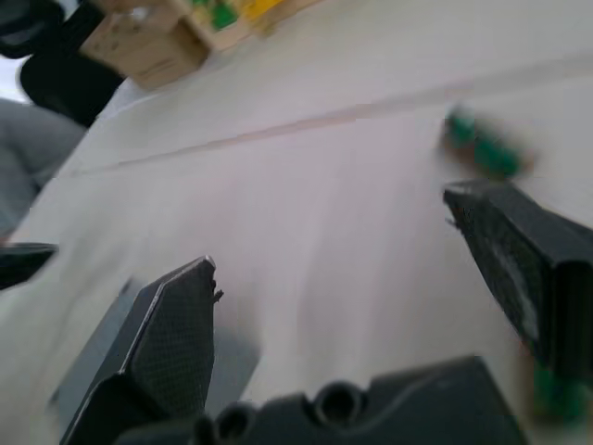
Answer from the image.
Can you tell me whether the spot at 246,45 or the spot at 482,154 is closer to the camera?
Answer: The spot at 482,154 is the nearer one.
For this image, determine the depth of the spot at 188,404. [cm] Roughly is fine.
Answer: The spot at 188,404 sits about 7 cm away.
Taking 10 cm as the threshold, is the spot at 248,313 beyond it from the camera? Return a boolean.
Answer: true
